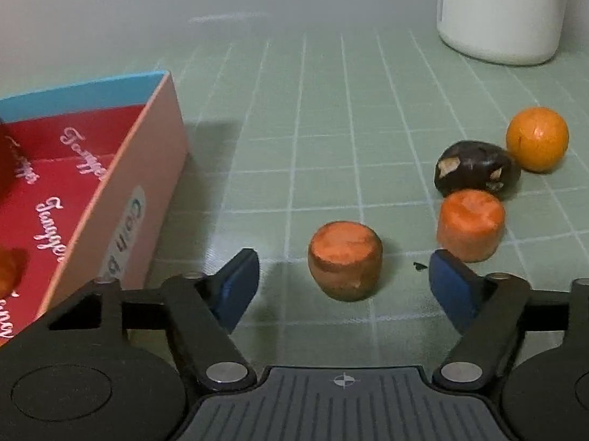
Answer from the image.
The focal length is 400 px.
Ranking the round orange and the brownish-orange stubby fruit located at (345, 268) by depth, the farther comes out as the round orange.
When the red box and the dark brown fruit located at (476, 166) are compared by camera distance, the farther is the red box.
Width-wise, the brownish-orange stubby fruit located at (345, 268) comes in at 2.9 cm.
